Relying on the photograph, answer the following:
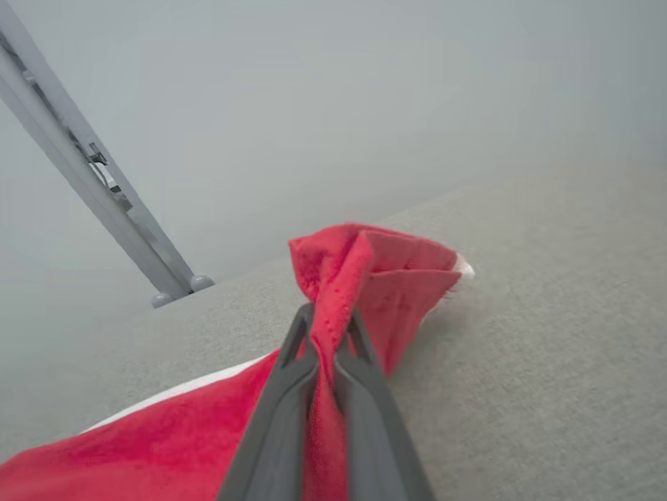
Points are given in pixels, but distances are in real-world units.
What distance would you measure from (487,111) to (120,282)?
675 millimetres

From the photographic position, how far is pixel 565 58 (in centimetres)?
57.4

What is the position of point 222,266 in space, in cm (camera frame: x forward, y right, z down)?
(61.3, -19.4, 2.8)

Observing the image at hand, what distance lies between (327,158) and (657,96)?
58.6cm

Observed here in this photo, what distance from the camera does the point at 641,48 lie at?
586 millimetres

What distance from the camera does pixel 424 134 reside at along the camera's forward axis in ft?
1.97

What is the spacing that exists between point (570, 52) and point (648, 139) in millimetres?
264

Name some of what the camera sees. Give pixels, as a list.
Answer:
- red cloth (379,267)

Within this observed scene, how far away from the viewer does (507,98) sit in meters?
0.59

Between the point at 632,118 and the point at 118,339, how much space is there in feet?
2.80

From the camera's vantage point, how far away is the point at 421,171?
24.44 inches

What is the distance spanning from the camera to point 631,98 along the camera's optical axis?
2.066 feet

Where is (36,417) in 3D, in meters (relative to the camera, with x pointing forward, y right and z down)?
(0.242, -0.221, 0.124)

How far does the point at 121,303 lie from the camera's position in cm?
60.9

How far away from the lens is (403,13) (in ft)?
1.63
